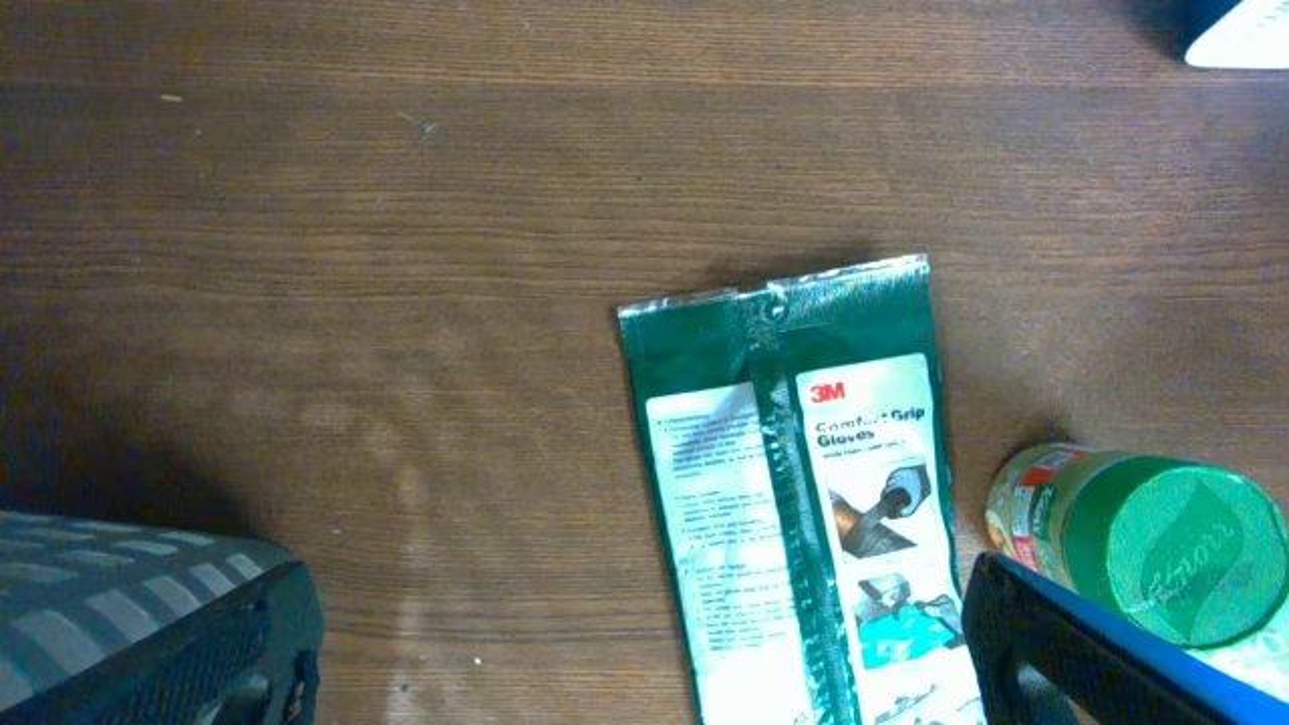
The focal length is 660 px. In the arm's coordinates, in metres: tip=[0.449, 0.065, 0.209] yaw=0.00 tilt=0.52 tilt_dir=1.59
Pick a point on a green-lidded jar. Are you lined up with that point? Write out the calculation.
Green-lidded jar: pixel (1153, 530)
Going straight down, the gripper lands at: (647, 465)
Gap right in the picture ≈ 0.178 m
Gap up in the picture ≈ -0.015 m
Picture right, in the arm's axes = (cos(yaw), sin(yaw)) = (cos(0.00), sin(0.00)) = (1.000, 0.000)
Picture up, in the arm's axes = (-sin(yaw), cos(yaw)) = (0.000, 1.000)
Move = gap right × picture right + gap up × picture up = 0.178 × (1.000, 0.000) + (-0.015) × (0.000, 1.000) = (0.178, -0.015) m
Target = tip + move = (0.449, 0.065) + (0.178, -0.015) = (0.627, 0.050) m
Distance to move = √(0.178² + (-0.015)²) = 0.179 m
Lined up (within 0.02 m)? 0.179 ≥ 0.02, so no
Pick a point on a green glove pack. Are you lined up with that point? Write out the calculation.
Green glove pack: pixel (786, 371)
Going straight down, the gripper lands at: (647, 465)
Gap right in the picture ≈ 0.063 m
Gap up in the picture ≈ 0.043 m
Picture right, in the arm's axes = (cos(yaw), sin(yaw)) = (cos(0.00), sin(0.00)) = (1.000, 0.000)
Picture up, in the arm's axes = (-sin(yaw), cos(yaw)) = (0.000, 1.000)
Move = gap right × picture right + gap up × picture up = 0.063 × (1.000, 0.000) + 0.043 × (0.000, 1.000) = (0.063, 0.043) m
Target = tip + move = (0.449, 0.065) + (0.063, 0.043) = (0.512, 0.108) m
Distance to move = √(0.063² + 0.043²) = 0.076 m
Lined up (within 0.02 m)? 0.076 ≥ 0.02, so no
